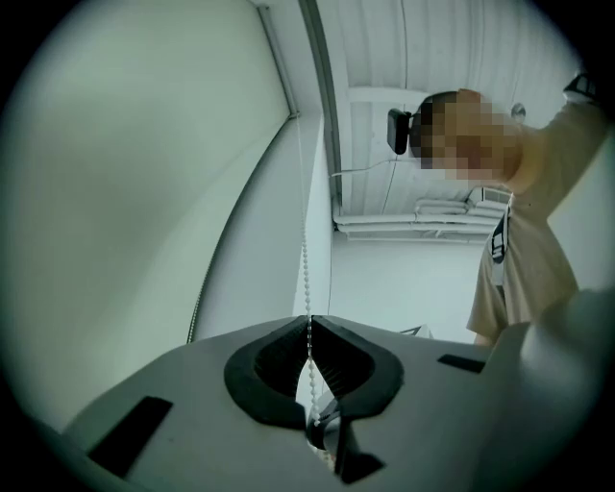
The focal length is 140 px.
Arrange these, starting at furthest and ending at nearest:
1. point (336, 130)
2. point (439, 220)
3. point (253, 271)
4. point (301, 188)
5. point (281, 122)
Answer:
point (439, 220) > point (336, 130) > point (281, 122) > point (301, 188) > point (253, 271)

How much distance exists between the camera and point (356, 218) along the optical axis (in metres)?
1.638

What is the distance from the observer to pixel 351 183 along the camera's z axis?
56.23 inches

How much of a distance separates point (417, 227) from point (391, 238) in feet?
1.279

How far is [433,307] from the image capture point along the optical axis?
1.385 m

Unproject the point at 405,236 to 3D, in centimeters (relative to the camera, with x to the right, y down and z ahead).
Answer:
(140.4, -12.5, 184.8)

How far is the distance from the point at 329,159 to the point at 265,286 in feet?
5.091

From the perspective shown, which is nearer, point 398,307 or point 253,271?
point 253,271

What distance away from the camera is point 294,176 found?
16.48 inches

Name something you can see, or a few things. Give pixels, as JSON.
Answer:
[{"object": "covering", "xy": [125, 191]}]

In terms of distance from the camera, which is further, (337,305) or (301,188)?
(337,305)

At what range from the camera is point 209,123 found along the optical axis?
22.3cm

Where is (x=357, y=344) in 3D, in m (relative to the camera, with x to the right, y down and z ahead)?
(0.024, 0.048, 0.061)

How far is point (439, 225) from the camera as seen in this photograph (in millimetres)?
1518

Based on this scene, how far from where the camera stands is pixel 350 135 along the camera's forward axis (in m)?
1.001

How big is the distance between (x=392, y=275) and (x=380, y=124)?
168.7cm

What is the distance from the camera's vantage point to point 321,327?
0.085 m

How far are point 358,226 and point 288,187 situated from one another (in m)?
1.516
